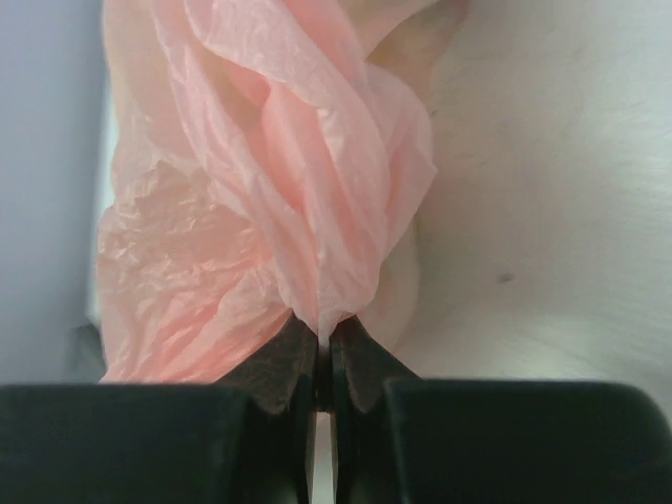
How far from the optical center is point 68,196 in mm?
596

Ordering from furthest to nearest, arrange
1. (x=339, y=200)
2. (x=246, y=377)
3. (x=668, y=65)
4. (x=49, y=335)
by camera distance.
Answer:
(x=49, y=335) → (x=668, y=65) → (x=339, y=200) → (x=246, y=377)

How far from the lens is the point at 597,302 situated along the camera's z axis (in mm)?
169

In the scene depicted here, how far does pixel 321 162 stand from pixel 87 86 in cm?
57.7

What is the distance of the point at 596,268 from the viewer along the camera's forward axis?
17.0 centimetres

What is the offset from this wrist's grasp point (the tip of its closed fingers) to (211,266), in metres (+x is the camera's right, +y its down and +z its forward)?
(-0.046, -0.012, 0.034)

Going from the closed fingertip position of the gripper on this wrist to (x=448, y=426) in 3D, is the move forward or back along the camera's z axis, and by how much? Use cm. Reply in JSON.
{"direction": "back", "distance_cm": 11.8}

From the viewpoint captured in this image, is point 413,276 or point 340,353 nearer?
point 340,353

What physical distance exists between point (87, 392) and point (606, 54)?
19.5 cm

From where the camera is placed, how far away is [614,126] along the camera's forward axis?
6.46 inches

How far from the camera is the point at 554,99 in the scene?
0.179 metres

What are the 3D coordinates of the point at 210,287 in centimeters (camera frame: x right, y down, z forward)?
(-5.1, 1.4, 18.4)

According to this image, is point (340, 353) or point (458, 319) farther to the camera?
point (458, 319)

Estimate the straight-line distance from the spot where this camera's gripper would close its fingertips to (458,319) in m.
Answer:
0.090

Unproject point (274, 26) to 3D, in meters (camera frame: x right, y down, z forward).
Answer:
(-0.019, -0.068, 0.136)

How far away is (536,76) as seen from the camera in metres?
0.184

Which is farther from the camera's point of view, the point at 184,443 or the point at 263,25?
the point at 263,25

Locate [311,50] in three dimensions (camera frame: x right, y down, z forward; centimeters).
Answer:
(-0.7, -5.9, 13.3)

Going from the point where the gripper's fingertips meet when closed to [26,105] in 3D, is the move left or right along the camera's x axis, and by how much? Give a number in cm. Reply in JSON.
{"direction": "left", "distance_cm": 37.0}

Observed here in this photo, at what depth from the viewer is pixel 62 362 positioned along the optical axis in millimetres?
647

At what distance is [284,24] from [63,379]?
0.693 meters

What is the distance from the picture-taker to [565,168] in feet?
0.580

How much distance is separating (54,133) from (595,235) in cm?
62.0

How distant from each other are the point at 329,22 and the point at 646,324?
0.488 ft

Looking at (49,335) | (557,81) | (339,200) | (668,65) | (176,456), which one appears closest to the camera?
(176,456)

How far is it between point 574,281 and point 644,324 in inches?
1.06

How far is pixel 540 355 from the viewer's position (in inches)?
7.31
